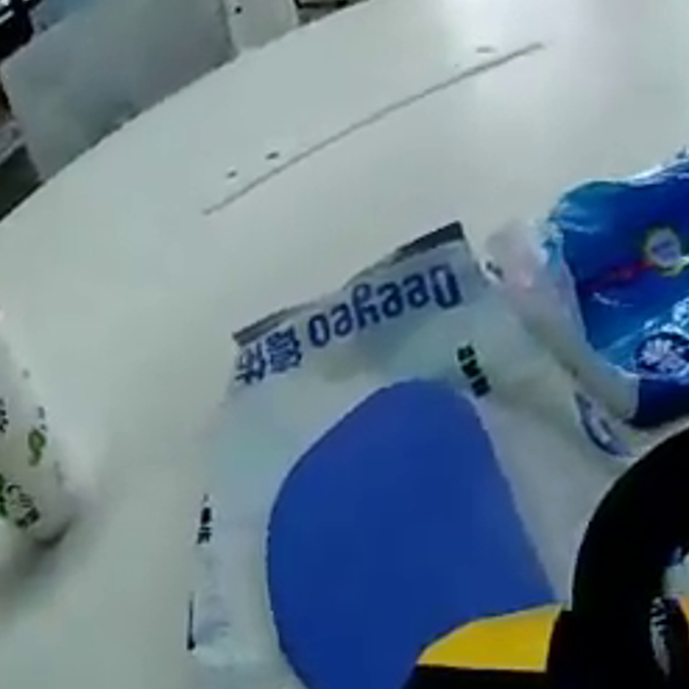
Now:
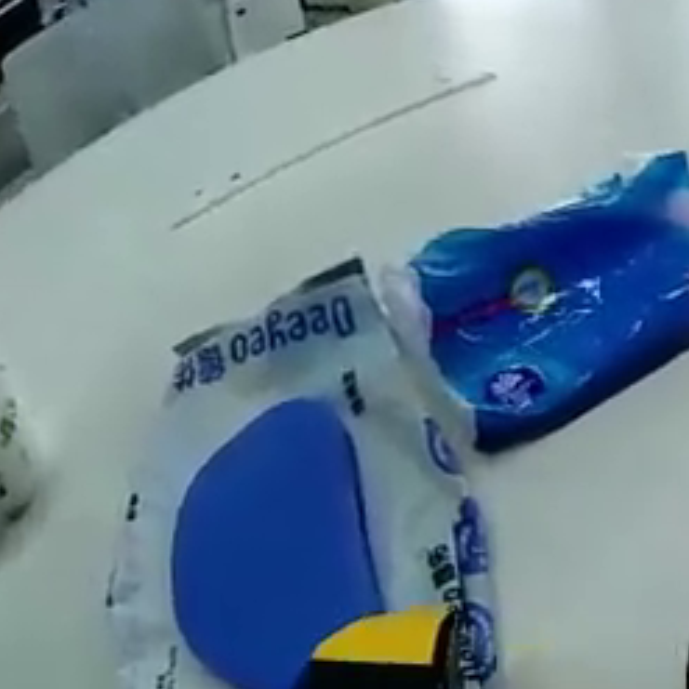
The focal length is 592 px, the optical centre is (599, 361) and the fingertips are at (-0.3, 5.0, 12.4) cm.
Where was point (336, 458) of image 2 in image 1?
[467, 443]
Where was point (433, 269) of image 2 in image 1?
[574, 225]
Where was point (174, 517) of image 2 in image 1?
[264, 523]
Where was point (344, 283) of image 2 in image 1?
[443, 249]
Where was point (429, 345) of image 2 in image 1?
[574, 311]
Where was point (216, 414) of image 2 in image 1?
[301, 405]
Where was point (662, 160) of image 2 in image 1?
out of view
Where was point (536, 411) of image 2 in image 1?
out of view
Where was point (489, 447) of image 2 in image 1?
[650, 421]
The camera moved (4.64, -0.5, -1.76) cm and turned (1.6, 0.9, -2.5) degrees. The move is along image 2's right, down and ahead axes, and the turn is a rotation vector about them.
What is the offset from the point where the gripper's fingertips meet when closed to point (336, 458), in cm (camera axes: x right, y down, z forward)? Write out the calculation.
Match in image 1: (467, 443)
Lens distortion: too large to triangulate
Depth by eye ≈ 17.8 cm
Right of the camera ≈ -8.6 cm
Down from the camera ≈ 3.2 cm
From the fingertips = (right, down, depth) − fingertips = (-8.6, 3.2, 17.8) − (-0.3, 5.0, 12.4) = (-8.3, -1.8, 5.4) cm
Between the fingers? no
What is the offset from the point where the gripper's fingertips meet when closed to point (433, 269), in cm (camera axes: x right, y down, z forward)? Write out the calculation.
Match in image 1: (574, 225)
Lens distortion: small
Without the rotation = (574, 225) rotated by (-1.6, -0.9, 2.5) degrees = (570, 241)
Disparity in x = 570 − 433 = 137 px
Pixels from centre = 570 − 599 = -29 px
Depth = (focal length × move right − pixels from centre × move ahead) / disparity = (592 × 4.64 − (-29) × (-1.76)) / 137 = (2746.88 − 51.04) / 137 = 2695.84 / 137 = 19.7 cm
Right of the camera ≈ -5.7 cm
Down from the camera ≈ -3.2 cm
From the fingertips = (right, down, depth) − fingertips = (-5.7, -3.2, 19.7) − (-0.3, 5.0, 12.4) = (-5.4, -8.2, 7.3) cm
Between the fingers? no
